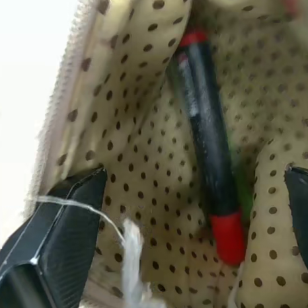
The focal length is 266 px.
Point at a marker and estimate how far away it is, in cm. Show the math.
Position in the image: (207, 145)
Edges: (195, 151), (228, 144)
Span in the image = √((228 - 195)² + (151 - 144)²) = 34 px
Physical span ≈ 1.9 cm
Distance from the camera = focal length × physical span / span in the image = 266 × 1.9 / 34 = 14.9 cm
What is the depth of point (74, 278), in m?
0.070
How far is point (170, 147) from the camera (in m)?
0.147
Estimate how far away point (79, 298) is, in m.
0.073
